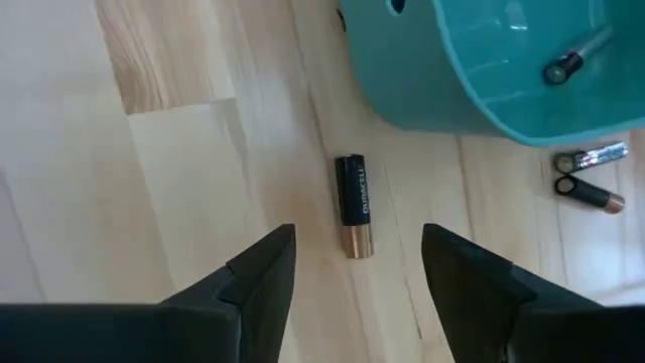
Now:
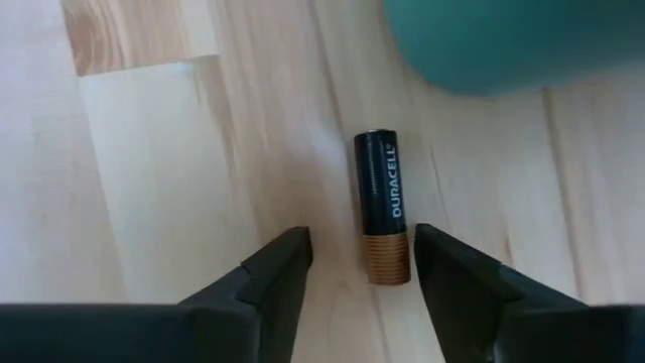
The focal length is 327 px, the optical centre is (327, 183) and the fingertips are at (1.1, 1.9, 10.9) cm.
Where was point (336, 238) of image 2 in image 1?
[321, 228]
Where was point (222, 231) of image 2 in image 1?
[242, 225]
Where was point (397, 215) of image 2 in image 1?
[365, 212]
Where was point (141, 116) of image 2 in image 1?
[178, 143]
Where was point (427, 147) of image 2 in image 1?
[382, 165]
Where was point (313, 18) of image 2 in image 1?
[303, 73]
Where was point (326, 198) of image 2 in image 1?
[314, 200]
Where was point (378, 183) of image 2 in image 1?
[352, 190]
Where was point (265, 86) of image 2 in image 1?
[270, 121]
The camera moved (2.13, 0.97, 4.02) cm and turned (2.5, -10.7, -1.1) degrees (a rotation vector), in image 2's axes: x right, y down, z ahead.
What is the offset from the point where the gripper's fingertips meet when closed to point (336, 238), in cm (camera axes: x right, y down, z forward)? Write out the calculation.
Same point in image 1: (321, 228)
Lens distortion: small
Corrected for the turn = (321, 228) rotated by (-2.5, 10.7, 1.1) degrees = (382, 244)
Shift in x = 382 - 336 = 46 px
Pixels from centre = 382 - 327 = 55 px
Depth = (focal length * move right - pixels from centre * move ahead) / shift = (327 * 2.13 - 55 * 4.02) / 46 = (696.51 - 221.1) / 46 = 475.41 / 46 = 10.3 cm
Right of the camera = (x - centre x) * depth / focal length = (336 - 327) * 10.3 / 327 = 0.3 cm
Down from the camera = (y - centre y) * depth / focal length = (238 - 183) * 10.3 / 327 = 1.7 cm
Offset = (right, down, depth) - fingertips = (0.3, 1.7, 10.3) - (1.1, 1.9, 10.9) = (-0.8, -0.2, -0.6) cm
Would closing now pinch that exact spot? yes
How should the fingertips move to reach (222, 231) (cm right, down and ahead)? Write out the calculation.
Same point in image 1: (242, 225)
Lens distortion: small
Corrected for the turn = (242, 225) rotated by (-2.5, 10.7, 1.1) degrees = (304, 237)
Shift in x = 304 - 222 = 82 px
Pixels from centre = 304 - 327 = -23 px
Depth = (focal length * move right - pixels from centre * move ahead) / shift = (327 * 2.13 - (-23) * 4.02) / 82 = (696.51 - (-92.46)) / 82 = 788.97 / 82 = 9.6 cm
Right of the camera = (x - centre x) * depth / focal length = (222 - 327) * 9.6 / 327 = -3.1 cm
Down from the camera = (y - centre y) * depth / focal length = (231 - 183) * 9.6 / 327 = 1.4 cm
Offset = (right, down, depth) - fingertips = (-3.1, 1.4, 9.6) - (1.1, 1.9, 10.9) = (-4.2, -0.5, -1.3) cm
Would closing now pinch that exact spot? maybe
